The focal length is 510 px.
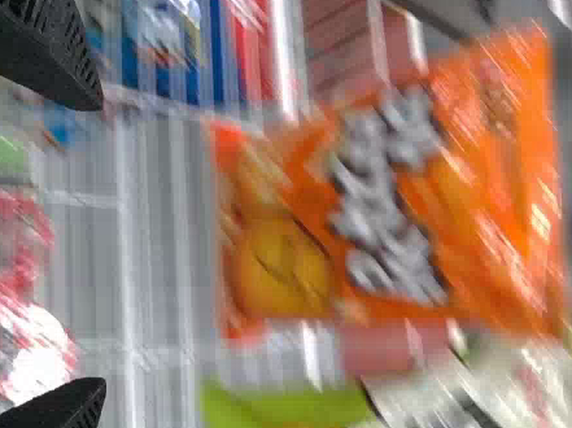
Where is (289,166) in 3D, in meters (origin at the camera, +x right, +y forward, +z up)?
(0.003, 0.319, 0.029)

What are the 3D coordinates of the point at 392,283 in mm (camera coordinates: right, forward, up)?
(58, 274, -38)

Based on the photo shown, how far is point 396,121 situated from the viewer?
0.928ft

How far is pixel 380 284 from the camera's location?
27.7 cm

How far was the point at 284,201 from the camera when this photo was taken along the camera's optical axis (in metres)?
0.315

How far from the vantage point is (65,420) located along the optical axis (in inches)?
4.69

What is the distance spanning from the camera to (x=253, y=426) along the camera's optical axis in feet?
0.998

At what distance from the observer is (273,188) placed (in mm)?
322

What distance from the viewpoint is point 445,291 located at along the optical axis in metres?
0.262

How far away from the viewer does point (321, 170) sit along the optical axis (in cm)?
30.4

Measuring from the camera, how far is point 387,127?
0.936 ft
